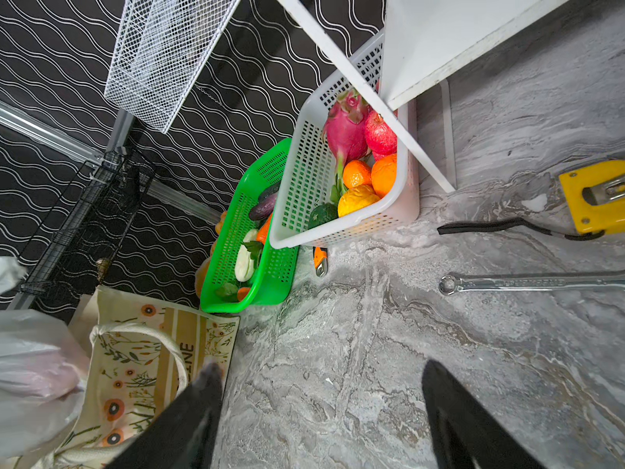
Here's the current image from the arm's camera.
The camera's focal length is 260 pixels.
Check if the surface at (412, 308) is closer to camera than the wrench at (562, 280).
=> nope
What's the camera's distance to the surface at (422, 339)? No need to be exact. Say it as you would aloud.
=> twelve inches
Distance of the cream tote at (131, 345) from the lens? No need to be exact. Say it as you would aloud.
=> nineteen inches
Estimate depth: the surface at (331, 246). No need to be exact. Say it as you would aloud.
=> nineteen inches
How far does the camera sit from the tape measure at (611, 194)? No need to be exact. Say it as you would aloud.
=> eight inches
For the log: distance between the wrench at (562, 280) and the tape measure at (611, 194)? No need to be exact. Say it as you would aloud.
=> three inches
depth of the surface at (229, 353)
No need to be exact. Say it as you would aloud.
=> twenty-four inches
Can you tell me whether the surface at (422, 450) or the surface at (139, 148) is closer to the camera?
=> the surface at (422, 450)
